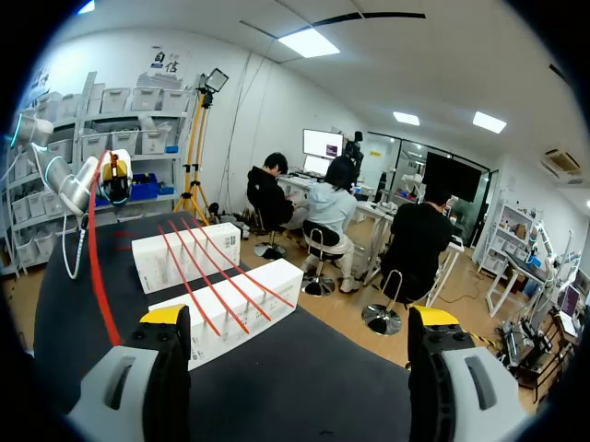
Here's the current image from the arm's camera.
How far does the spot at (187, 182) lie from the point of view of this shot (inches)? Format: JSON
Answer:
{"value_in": 68.6}
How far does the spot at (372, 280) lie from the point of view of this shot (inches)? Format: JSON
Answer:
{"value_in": 78.5}
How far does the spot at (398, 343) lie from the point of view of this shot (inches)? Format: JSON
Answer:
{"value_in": 46.0}
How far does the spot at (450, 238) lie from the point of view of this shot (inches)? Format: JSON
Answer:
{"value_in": 39.0}
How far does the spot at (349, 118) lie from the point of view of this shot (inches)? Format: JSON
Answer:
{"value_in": 177.6}
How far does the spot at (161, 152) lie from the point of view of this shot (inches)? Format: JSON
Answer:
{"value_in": 54.1}
